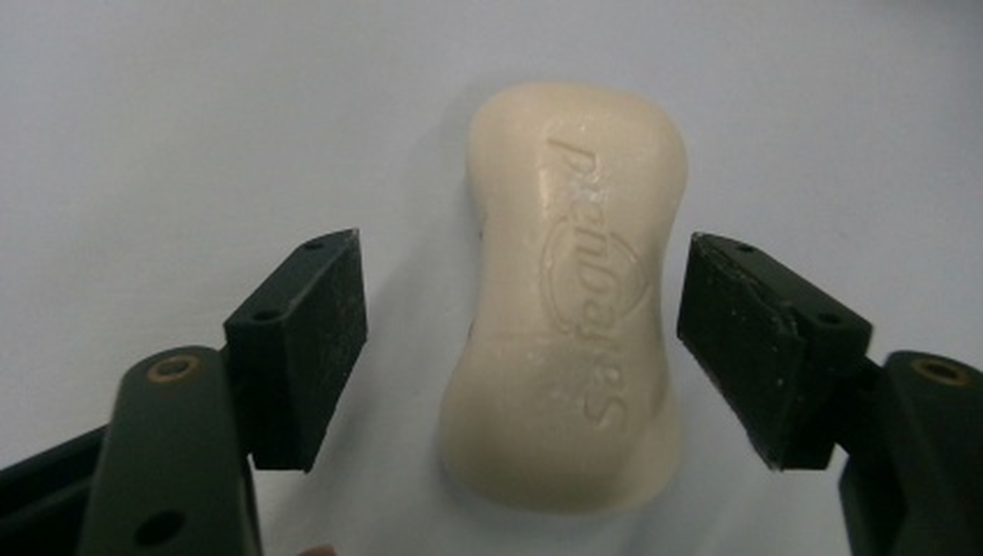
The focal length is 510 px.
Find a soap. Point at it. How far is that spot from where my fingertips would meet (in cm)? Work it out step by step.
Where the fingertips would meet: at (513, 256), depth ≈ 10.8 cm
Soap: at (557, 411), depth ≈ 9.4 cm
Forward = object depth − fingertip depth = 9.4 − 10.8 = -1.4 cm
Right of the fingertips ≈ 0.8 cm
Down from the fingertips ≈ 2.9 cm
Straight-line distance = √(forward² + right² + down²) = √((-1.4)² + 0.8² + 2.9²) = 3.3 cm
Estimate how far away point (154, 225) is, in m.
0.122
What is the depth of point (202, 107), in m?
0.128
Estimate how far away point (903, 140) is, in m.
0.148
